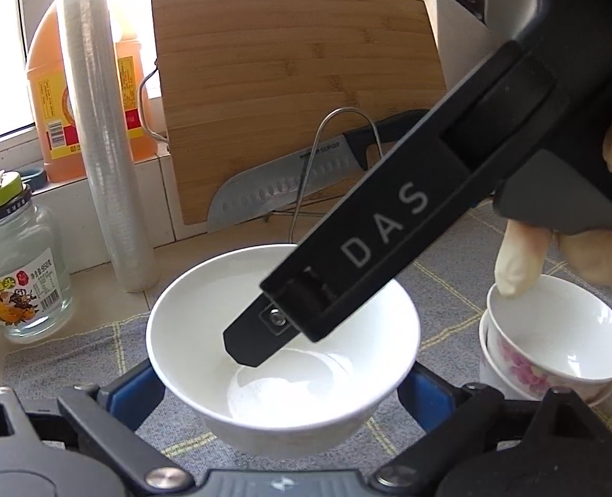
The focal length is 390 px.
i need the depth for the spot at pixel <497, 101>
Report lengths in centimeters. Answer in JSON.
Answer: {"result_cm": 7}
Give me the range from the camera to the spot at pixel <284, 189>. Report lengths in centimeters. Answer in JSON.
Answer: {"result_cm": 40}
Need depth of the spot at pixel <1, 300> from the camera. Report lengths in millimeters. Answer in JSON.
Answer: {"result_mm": 271}
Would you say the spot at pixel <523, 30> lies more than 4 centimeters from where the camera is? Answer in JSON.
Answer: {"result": true}
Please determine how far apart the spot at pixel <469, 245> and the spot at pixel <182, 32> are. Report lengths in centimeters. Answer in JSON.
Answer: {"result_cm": 39}
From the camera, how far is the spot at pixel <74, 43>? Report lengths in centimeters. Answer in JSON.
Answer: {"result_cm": 25}
